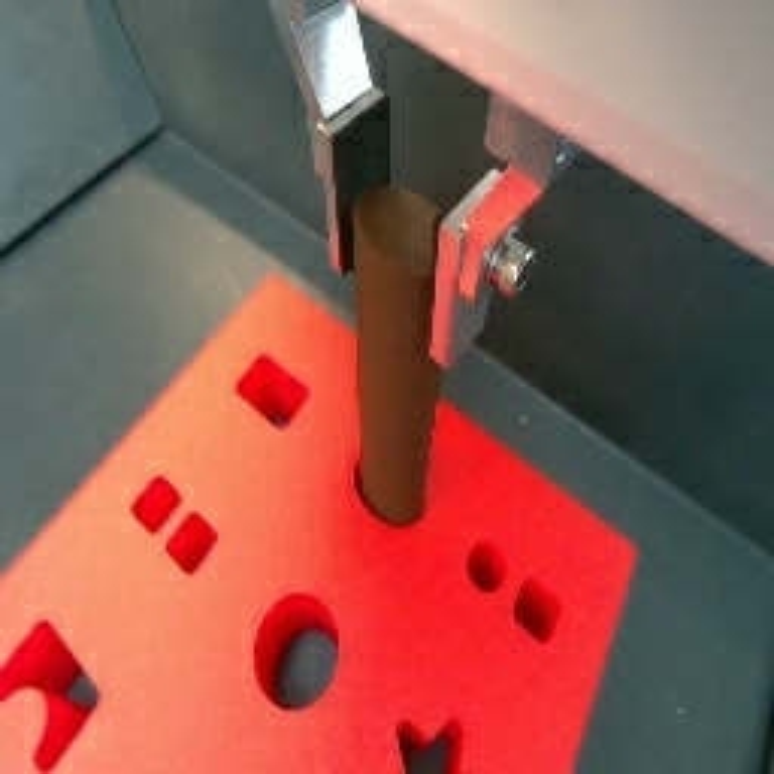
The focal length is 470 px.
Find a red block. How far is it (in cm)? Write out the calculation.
Position in the image: (488, 621)
Edges: (49, 526), (606, 526)
Span in pixels = 606 − 49 = 557 px
Actual span ≈ 26.3 cm
Distance from the camera = focal length × actual span / span in pixels = 470 × 26.3 / 557 = 22.2 cm
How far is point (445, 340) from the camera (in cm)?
13.2
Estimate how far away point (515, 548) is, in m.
0.221
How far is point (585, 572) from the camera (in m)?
0.217
